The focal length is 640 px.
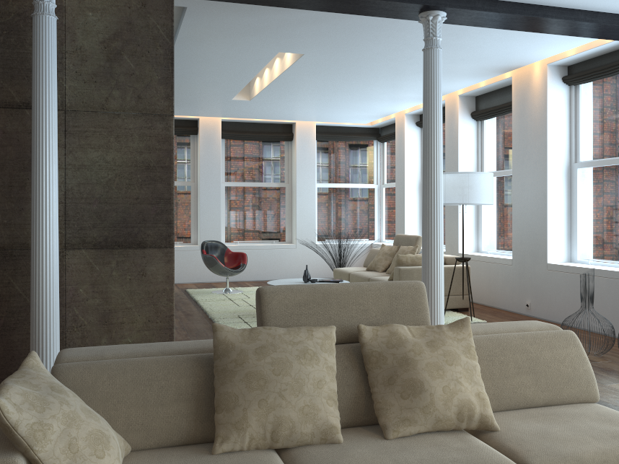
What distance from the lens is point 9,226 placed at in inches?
179

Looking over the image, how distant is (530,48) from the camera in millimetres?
6671

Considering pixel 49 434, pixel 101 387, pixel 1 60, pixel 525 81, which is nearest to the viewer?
pixel 49 434

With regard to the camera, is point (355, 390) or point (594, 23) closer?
point (355, 390)

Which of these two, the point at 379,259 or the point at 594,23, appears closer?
the point at 594,23

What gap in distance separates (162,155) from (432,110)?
2172 millimetres

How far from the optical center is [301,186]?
12202 mm

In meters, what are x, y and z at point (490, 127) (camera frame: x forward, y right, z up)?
(9.22, 2.63, 1.52)

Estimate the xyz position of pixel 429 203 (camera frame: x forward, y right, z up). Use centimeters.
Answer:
(518, 98, 23)

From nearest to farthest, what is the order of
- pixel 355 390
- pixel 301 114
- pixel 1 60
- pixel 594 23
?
pixel 355 390
pixel 1 60
pixel 594 23
pixel 301 114

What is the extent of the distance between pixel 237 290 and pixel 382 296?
7641mm

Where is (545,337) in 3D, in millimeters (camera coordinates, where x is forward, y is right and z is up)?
(3018, 1116, -497)

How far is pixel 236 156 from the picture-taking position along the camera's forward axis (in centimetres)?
1220

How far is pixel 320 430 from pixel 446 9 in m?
3.82

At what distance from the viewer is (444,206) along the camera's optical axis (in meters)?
10.5

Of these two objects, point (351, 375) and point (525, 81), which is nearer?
point (351, 375)

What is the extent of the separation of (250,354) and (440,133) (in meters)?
3.26

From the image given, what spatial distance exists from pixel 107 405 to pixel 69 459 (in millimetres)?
497

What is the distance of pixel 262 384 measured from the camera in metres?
2.40

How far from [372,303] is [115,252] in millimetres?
2591

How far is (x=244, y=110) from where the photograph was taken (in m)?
10.8

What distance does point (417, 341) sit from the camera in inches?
106

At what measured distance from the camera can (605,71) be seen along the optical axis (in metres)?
6.81
